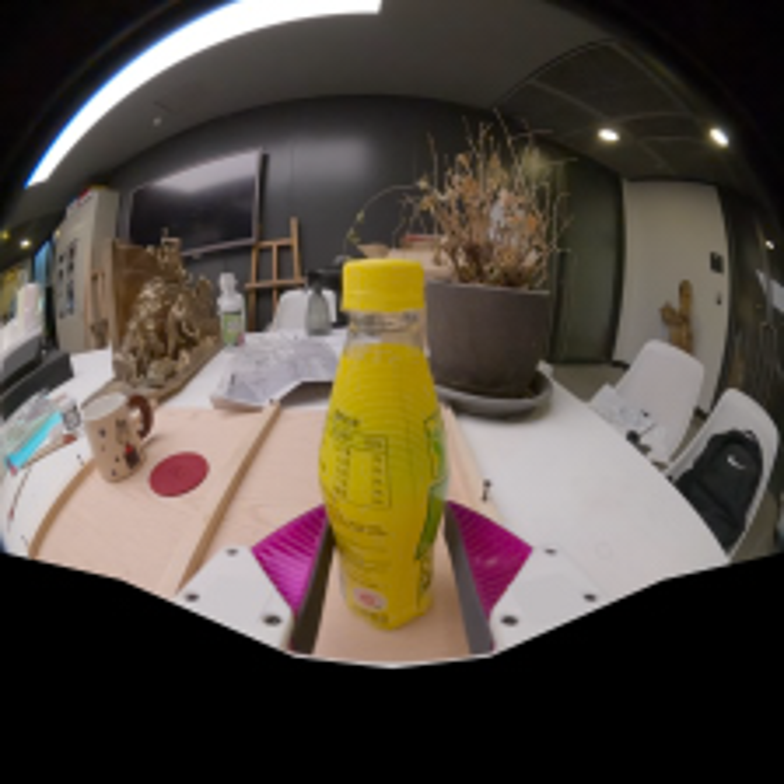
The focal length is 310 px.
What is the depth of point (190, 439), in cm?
38.5
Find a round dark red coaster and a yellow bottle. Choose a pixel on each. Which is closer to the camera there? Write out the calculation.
Round dark red coaster: pixel (176, 474), depth: about 30.3 cm
Yellow bottle: pixel (383, 460), depth: about 11.3 cm
Compare the depths: 11.3 < 30.3
Closer: yellow bottle
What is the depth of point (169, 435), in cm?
38.6
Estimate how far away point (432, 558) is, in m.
0.153
